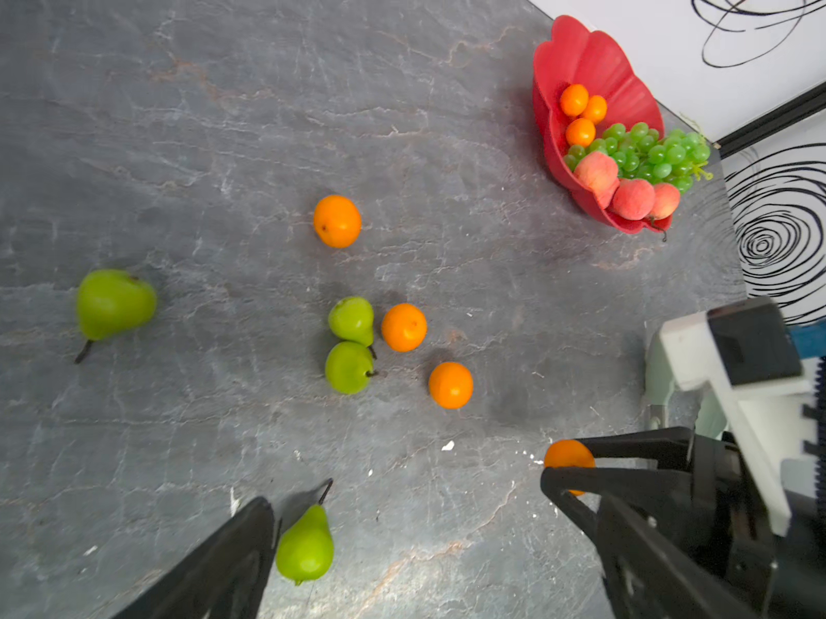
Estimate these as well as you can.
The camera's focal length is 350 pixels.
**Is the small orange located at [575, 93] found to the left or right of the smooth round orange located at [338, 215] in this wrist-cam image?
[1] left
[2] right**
[2]

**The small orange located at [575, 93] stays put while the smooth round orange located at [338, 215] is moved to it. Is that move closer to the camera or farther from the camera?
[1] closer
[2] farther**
[2]

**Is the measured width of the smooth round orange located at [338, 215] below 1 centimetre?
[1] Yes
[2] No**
[2]

